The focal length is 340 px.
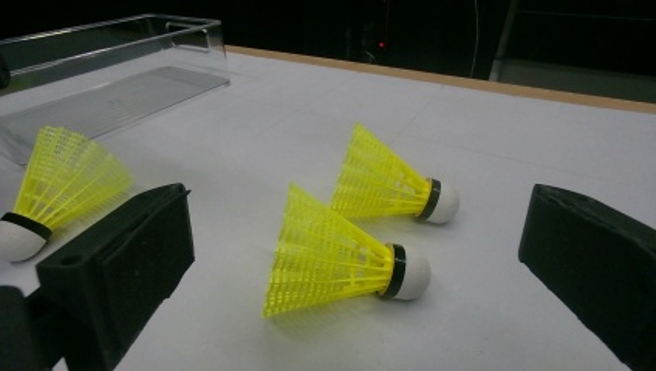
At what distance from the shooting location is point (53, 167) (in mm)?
213

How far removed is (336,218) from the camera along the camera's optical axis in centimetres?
15.9

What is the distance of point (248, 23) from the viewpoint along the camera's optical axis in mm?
1340

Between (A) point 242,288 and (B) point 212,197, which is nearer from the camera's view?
(A) point 242,288

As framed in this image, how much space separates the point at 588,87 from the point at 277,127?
4.902 ft

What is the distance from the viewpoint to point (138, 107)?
37.0 centimetres

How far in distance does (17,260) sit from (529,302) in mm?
288

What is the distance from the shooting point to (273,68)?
19.66 inches

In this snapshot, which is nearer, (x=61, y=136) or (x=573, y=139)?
(x=61, y=136)

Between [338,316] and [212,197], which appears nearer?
[338,316]

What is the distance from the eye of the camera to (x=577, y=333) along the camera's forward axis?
0.510 feet

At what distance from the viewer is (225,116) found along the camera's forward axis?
36.4cm

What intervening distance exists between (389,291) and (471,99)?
0.980 ft

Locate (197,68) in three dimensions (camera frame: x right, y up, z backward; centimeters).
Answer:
(-15.8, 14.2, -40.8)

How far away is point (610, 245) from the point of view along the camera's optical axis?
65 millimetres

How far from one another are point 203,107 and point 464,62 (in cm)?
146.8

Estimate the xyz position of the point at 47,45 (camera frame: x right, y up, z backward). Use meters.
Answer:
(-0.326, 0.163, -0.389)

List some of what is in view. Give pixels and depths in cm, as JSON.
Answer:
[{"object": "shuttlecocks", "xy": [341, 257], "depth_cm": 15.2}]
